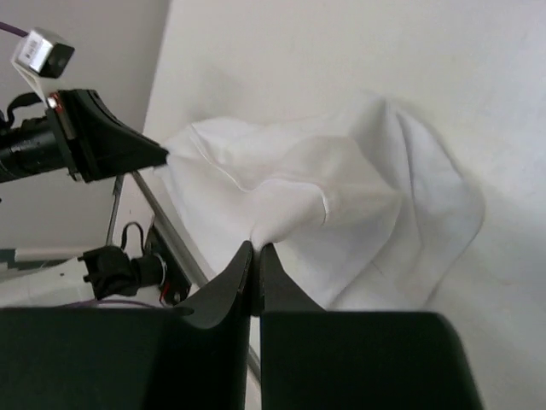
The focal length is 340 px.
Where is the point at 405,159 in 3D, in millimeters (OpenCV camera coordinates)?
(116, -45, 293)

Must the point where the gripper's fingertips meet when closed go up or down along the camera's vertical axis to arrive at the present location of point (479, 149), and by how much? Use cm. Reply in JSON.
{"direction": "up", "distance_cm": 6.4}

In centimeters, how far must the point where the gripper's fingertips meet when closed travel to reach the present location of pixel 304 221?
2.5

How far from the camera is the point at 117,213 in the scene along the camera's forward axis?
0.892 meters

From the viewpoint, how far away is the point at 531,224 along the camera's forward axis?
23.5 centimetres

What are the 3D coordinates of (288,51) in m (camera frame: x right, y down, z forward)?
(0.019, -0.193, 0.406)

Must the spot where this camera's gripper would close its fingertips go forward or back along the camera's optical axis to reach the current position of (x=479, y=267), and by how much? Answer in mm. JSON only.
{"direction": "forward", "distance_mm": 111}

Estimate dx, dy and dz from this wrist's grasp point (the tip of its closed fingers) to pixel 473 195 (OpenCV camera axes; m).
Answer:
(0.163, -0.028, 0.111)

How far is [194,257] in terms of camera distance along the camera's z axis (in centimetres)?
60.7

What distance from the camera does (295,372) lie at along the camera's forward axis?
0.098 ft

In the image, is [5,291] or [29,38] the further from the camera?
[5,291]

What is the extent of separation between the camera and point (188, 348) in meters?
0.041

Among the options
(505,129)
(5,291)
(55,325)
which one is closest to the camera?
(55,325)

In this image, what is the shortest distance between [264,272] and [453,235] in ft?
0.746

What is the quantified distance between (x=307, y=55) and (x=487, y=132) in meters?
0.216

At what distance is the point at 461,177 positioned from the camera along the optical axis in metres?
0.266

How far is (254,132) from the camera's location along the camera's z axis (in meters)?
0.303

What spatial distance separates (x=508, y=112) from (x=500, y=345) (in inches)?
6.91

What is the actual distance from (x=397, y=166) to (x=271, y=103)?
200 millimetres

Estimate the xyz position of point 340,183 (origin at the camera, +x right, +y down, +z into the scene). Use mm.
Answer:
(49, -20, 242)

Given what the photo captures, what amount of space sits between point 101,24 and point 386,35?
1.912 feet

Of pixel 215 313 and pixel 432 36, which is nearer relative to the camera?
pixel 215 313

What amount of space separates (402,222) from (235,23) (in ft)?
1.238

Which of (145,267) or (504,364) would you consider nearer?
(504,364)

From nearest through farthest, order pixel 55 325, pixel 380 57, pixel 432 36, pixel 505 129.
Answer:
pixel 55 325
pixel 505 129
pixel 432 36
pixel 380 57

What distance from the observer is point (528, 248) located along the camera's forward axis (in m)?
0.237

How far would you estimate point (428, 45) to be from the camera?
0.283 m
